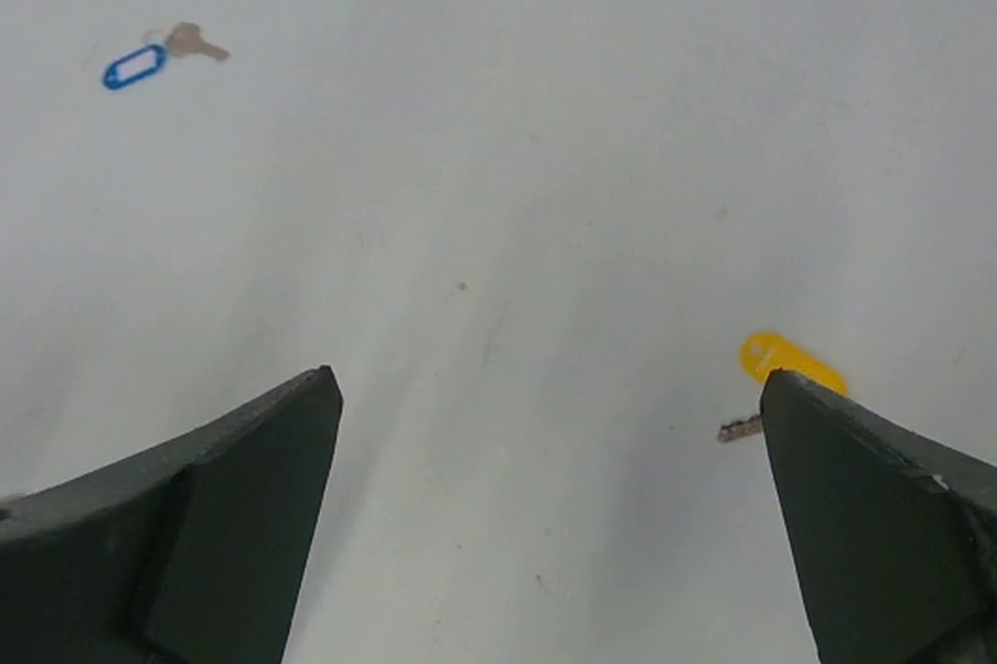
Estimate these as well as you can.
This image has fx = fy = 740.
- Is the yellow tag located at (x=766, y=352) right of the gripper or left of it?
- right
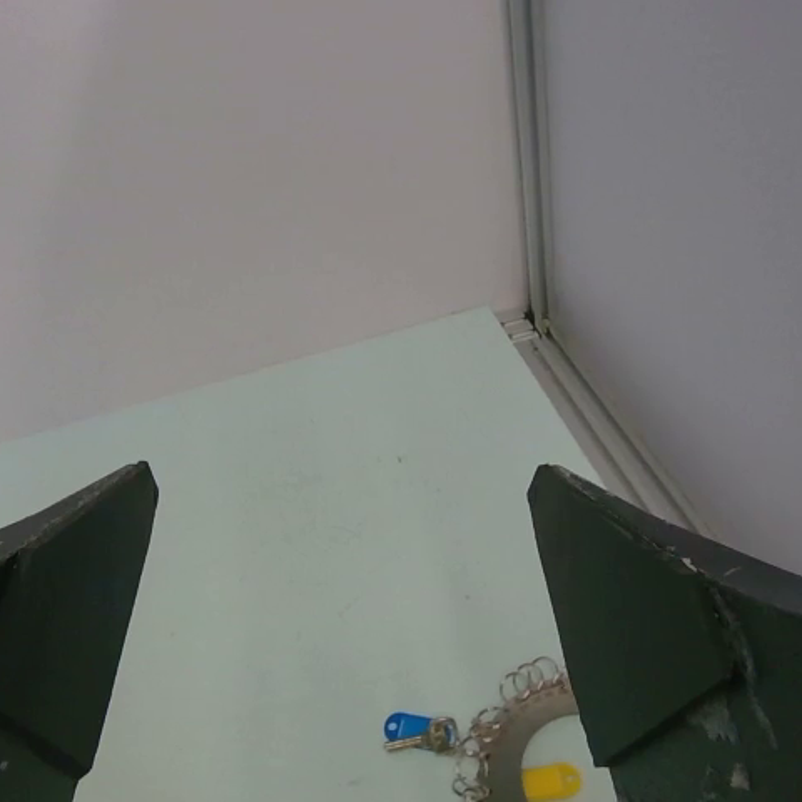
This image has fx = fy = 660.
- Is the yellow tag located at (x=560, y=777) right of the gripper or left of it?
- right
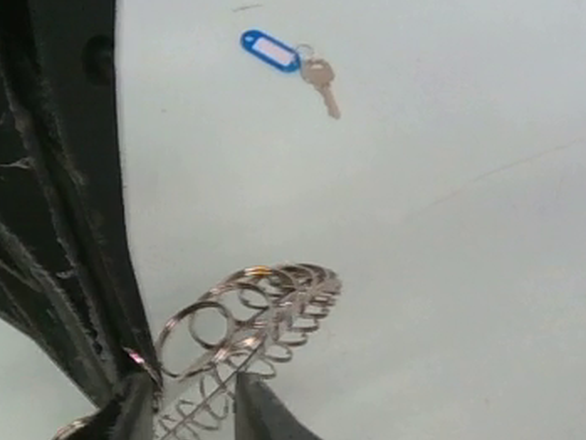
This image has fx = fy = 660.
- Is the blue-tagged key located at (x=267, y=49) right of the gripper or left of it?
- right
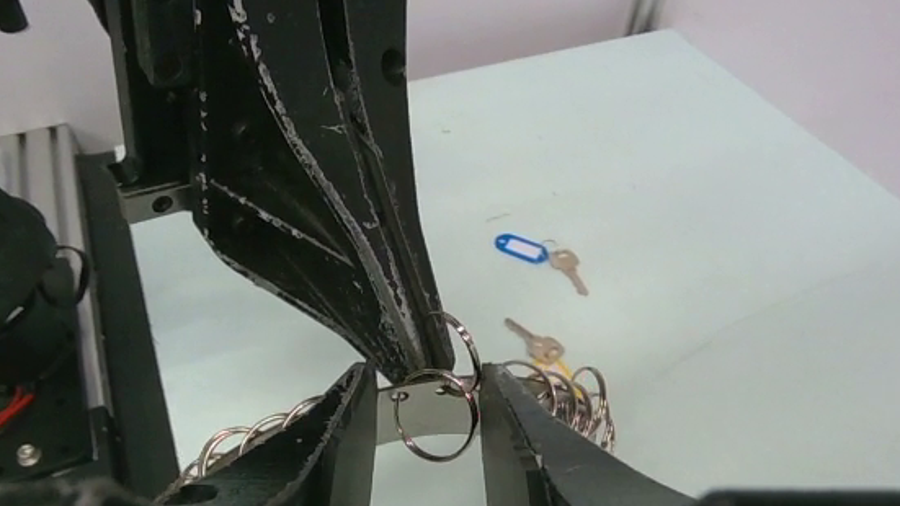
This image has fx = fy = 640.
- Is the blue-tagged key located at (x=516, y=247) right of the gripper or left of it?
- right
